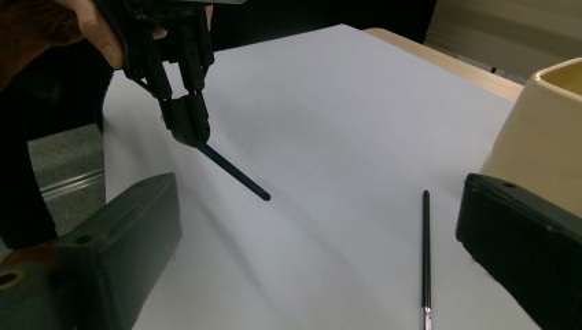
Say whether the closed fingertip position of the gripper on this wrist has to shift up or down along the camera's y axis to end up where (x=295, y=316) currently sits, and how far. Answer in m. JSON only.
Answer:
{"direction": "down", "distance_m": 0.095}

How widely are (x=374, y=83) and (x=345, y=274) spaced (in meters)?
0.313

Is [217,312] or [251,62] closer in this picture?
[217,312]

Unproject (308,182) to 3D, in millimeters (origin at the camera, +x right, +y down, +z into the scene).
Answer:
(18, 17, 295)

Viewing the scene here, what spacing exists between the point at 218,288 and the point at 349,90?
0.322 metres

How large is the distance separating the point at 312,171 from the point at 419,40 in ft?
4.171

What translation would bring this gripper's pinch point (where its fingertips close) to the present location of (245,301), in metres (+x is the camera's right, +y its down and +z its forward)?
(-0.041, 0.088, 0.097)

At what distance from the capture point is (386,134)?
348 millimetres

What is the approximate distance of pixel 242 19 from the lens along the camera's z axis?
2.852ft

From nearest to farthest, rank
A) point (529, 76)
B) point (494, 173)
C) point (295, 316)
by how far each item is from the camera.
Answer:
point (295, 316), point (494, 173), point (529, 76)

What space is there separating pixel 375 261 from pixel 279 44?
47.3cm

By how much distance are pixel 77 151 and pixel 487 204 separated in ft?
5.620

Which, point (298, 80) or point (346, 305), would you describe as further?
point (298, 80)

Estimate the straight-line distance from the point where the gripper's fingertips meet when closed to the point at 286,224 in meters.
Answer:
0.152

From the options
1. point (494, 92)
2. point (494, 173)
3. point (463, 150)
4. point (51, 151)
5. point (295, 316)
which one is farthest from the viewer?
point (51, 151)

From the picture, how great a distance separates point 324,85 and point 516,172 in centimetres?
27.3

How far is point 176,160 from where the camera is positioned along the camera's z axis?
0.328 meters

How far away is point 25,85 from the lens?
35.3 centimetres

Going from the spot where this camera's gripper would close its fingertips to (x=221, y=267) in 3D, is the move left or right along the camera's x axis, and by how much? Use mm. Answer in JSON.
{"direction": "left", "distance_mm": 62}

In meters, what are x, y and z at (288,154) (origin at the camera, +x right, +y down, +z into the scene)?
(-0.001, -0.011, 0.327)

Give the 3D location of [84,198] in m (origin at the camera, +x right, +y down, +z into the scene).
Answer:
(-0.831, 0.136, 1.195)

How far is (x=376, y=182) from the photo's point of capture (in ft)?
0.955

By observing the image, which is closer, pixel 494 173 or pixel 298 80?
pixel 494 173

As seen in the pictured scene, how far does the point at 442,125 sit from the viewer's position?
0.356 metres

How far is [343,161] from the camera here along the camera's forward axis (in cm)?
31.6

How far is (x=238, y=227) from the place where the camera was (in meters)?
0.258

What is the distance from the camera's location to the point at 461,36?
146.8cm
